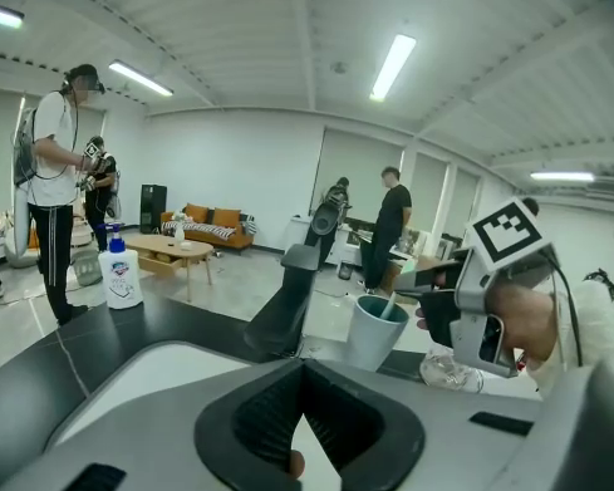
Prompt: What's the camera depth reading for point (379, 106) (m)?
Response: 2.72m

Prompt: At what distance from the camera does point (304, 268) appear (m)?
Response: 0.19m

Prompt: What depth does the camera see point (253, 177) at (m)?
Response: 3.41m

